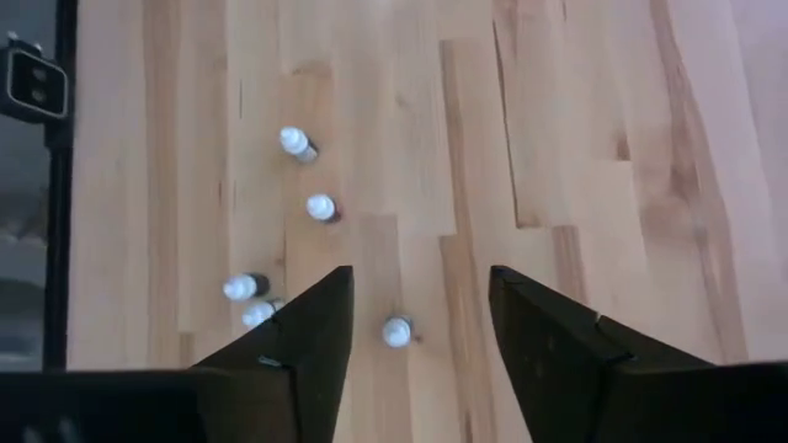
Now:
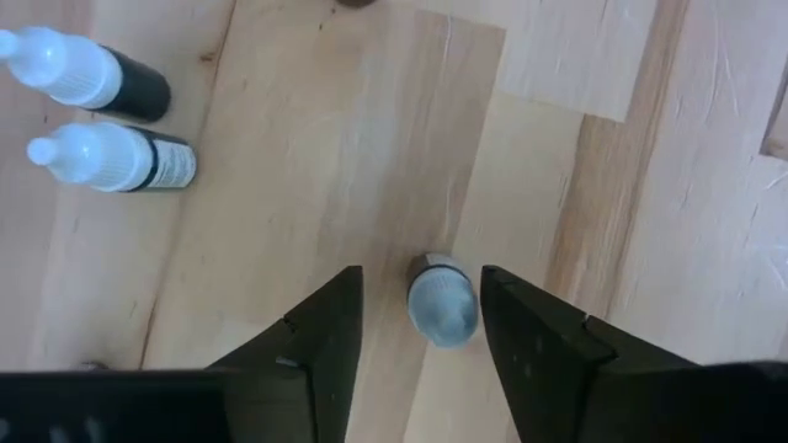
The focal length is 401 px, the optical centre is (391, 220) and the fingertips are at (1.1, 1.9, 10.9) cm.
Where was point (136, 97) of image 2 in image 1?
[259, 288]
